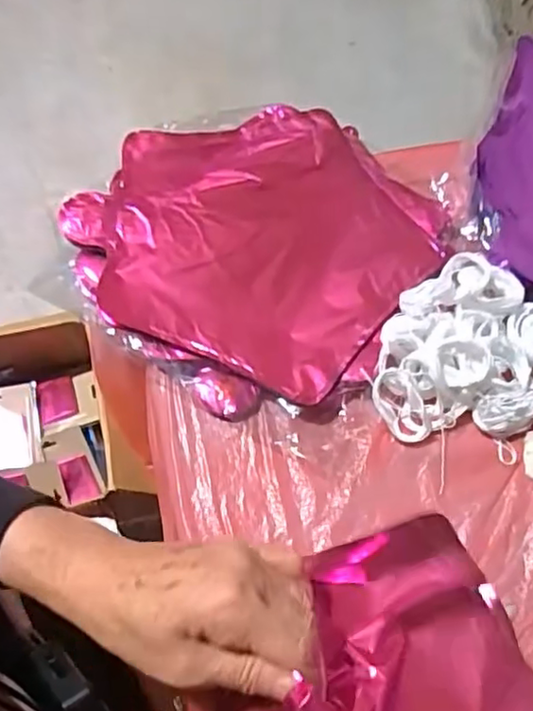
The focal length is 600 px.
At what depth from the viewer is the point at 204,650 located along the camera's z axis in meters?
0.27

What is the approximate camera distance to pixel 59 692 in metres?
0.36

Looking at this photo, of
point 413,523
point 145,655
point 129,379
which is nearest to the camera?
point 145,655

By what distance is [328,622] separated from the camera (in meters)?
0.35

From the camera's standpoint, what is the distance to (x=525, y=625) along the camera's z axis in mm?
354

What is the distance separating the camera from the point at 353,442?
41.3cm

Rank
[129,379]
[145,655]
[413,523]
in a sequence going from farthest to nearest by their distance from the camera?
[129,379]
[413,523]
[145,655]

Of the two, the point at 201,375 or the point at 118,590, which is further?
the point at 201,375

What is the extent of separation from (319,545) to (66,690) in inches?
7.70

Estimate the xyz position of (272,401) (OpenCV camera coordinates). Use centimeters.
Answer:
(0.6, 3.8, 42.8)

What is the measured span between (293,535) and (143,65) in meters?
1.45

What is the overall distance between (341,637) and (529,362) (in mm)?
231

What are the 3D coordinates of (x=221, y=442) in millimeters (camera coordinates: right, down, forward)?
(-30, 66, 418)

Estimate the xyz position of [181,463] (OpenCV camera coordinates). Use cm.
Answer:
(-5.7, 7.9, 40.8)

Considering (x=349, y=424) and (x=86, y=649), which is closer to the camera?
(x=349, y=424)

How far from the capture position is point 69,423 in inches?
36.37

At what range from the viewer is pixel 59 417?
0.93 m

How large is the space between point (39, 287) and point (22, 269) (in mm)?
944

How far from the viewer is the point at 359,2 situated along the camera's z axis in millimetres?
1763

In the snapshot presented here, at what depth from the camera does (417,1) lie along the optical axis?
1864 mm

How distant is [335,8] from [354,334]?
1.56 metres

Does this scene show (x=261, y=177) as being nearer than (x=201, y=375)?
No

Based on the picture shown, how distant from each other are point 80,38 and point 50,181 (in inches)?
15.77
